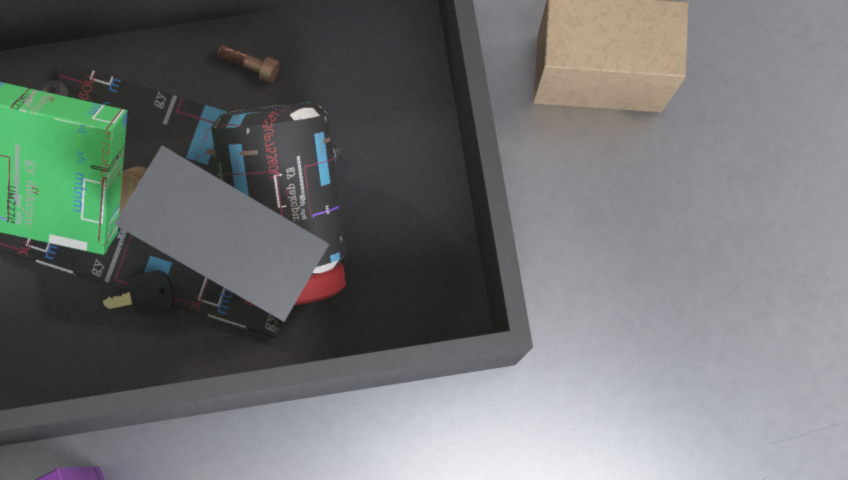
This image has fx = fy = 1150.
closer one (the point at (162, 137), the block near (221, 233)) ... The block near (221, 233)
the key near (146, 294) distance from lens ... 27.3 in
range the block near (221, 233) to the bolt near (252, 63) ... 7.3 in
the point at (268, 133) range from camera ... 24.4 in
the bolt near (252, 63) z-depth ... 28.5 in
